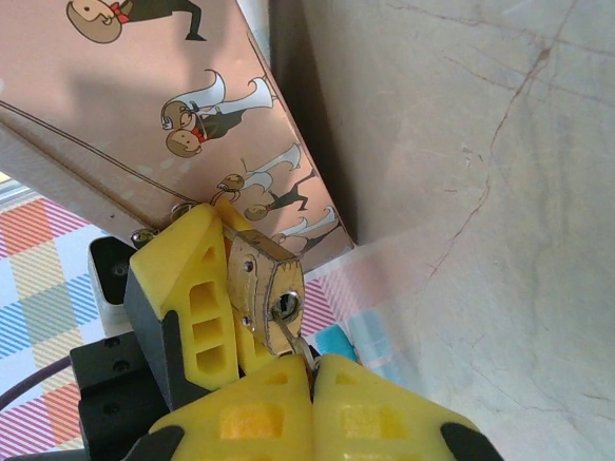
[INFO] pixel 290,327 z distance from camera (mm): 119
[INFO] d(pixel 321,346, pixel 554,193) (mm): 499
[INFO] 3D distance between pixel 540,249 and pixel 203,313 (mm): 101
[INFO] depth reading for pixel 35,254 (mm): 765
